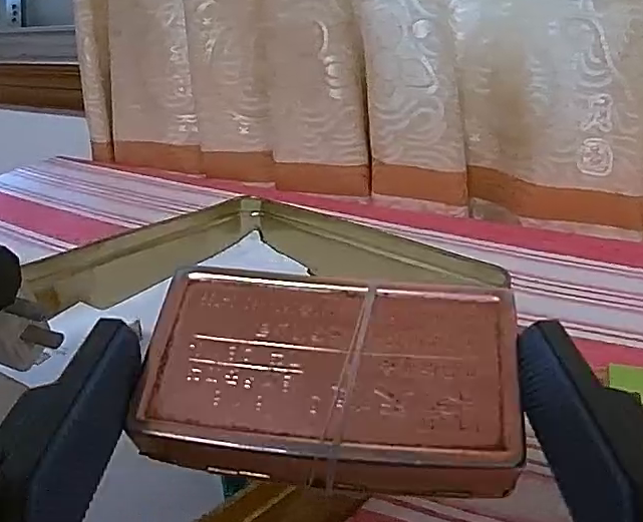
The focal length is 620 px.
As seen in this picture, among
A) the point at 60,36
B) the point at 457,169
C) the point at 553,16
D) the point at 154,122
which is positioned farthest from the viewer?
the point at 60,36

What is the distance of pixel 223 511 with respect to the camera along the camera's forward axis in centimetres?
16.5

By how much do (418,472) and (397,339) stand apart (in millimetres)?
28

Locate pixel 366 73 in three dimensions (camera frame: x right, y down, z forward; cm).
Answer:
(3.9, -15.9, 50.9)

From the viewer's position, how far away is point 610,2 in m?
0.392

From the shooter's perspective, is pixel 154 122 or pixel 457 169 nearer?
pixel 457 169

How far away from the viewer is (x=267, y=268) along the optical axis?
402mm

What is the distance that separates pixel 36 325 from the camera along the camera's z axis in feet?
0.567

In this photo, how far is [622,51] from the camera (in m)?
0.409

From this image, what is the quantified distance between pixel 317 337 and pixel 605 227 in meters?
0.429

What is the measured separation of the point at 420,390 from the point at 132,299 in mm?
283

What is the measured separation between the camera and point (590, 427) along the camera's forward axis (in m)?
0.086

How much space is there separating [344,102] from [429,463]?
460 mm

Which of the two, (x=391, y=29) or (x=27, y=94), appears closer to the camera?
(x=391, y=29)

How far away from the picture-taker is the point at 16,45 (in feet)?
2.658

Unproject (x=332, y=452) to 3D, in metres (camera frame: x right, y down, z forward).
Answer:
(0.002, 0.033, 0.104)

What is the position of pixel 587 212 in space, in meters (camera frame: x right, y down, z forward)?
(0.221, -0.035, 0.479)

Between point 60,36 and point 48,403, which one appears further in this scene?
point 60,36

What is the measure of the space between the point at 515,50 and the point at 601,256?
0.590 ft

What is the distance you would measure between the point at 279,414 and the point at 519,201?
44.3cm

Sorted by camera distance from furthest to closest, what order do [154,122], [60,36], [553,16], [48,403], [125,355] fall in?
[60,36] → [154,122] → [553,16] → [125,355] → [48,403]

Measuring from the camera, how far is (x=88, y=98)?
0.649 m

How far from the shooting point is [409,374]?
0.375ft
